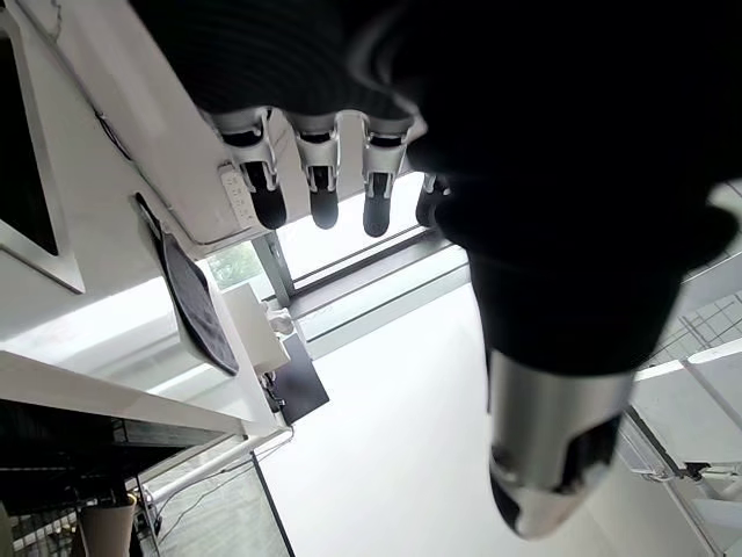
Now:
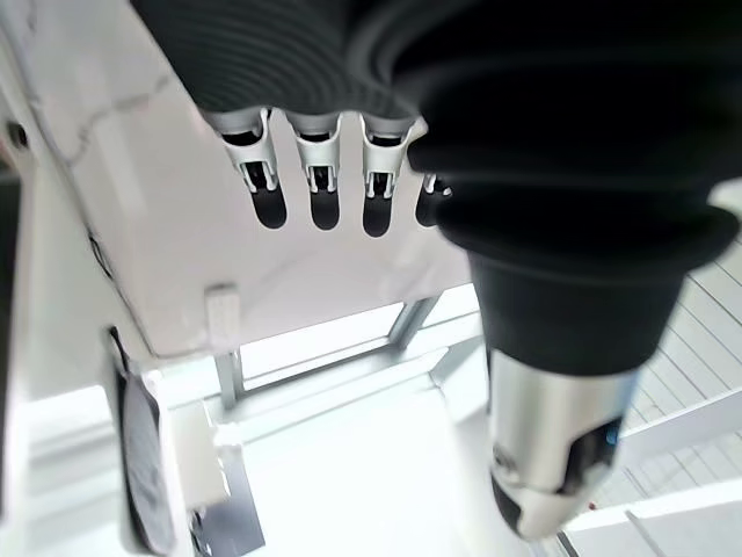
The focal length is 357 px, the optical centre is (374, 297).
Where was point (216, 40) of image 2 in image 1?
on the gripper
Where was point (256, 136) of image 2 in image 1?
on the gripper
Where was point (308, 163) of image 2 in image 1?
on the gripper
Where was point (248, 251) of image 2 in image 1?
hidden
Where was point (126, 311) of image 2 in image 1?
[153, 193]
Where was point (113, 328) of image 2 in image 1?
[138, 195]
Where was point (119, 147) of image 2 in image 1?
[93, 14]
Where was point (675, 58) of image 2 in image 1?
on the gripper
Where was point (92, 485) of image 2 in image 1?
[137, 289]
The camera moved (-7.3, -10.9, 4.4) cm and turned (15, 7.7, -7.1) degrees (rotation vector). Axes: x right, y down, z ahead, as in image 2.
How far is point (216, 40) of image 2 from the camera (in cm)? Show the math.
Same point in image 1: it moves with the camera, so can't triangulate
Depth by eye ≈ 6.6 cm
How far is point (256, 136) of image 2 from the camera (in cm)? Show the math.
Same point in image 1: it moves with the camera, so can't triangulate
Depth by eye ≈ 12.2 cm
